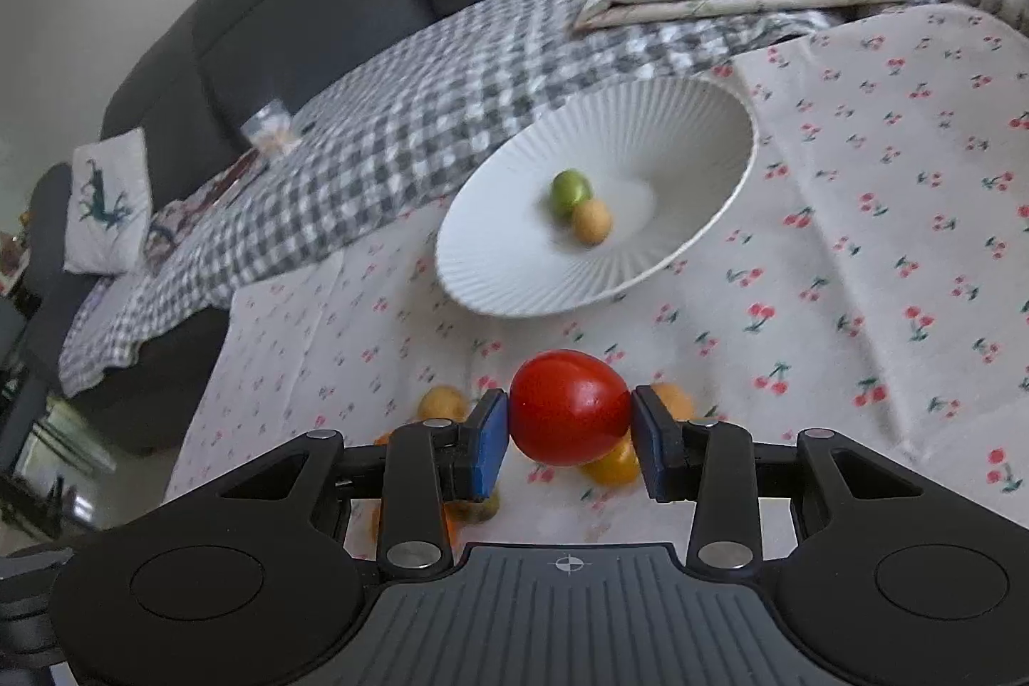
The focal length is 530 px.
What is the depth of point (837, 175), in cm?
28.1
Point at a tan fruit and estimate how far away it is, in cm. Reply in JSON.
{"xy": [593, 221], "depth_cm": 32.5}
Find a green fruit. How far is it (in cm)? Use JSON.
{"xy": [571, 193], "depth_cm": 34.8}
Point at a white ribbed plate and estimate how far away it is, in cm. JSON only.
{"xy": [642, 136], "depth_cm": 36.6}
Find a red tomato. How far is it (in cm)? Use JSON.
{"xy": [571, 407], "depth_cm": 13.2}
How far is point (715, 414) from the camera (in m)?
0.22
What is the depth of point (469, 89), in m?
0.48
